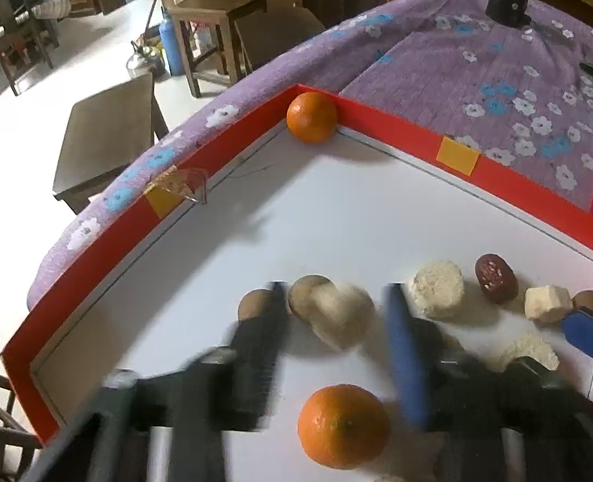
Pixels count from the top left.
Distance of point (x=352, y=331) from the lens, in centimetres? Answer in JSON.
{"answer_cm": 13.1}
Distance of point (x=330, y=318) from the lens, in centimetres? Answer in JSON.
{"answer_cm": 13.2}
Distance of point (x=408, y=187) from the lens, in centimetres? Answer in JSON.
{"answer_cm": 19.7}
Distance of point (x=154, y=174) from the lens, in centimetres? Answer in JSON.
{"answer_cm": 21.0}
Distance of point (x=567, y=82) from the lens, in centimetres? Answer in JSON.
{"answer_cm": 27.0}
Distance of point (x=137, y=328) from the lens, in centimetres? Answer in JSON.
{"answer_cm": 15.5}
